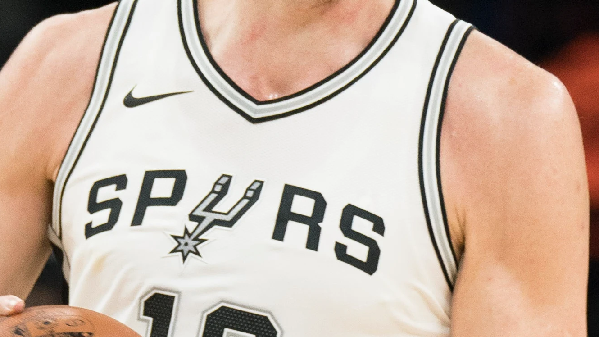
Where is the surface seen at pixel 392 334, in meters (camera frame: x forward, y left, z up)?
(5.77, -0.17, -0.30)

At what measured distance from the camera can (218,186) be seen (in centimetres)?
586

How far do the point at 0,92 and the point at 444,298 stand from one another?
43.3 inches

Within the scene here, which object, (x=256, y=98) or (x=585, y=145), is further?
(x=585, y=145)

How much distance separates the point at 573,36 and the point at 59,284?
900cm

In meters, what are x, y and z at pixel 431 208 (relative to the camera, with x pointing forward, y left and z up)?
(5.78, -0.24, -0.07)

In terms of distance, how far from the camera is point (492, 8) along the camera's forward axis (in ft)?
55.0

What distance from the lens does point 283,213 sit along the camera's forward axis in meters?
5.75

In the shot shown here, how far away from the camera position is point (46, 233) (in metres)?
6.35

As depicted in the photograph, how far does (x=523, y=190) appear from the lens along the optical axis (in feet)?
18.9

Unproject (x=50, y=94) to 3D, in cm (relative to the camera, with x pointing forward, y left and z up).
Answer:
(631, 49, 15)

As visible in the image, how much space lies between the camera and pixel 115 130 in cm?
609

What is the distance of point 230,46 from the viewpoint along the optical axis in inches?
247

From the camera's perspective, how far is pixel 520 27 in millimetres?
16187

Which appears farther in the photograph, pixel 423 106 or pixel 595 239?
pixel 595 239

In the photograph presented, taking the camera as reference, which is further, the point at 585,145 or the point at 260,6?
the point at 585,145

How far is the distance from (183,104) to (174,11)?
17.7 inches

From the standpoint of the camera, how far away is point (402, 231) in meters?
5.75

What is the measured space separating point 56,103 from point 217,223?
646 mm

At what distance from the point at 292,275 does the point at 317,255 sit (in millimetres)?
58

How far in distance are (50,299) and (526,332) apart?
9.20m
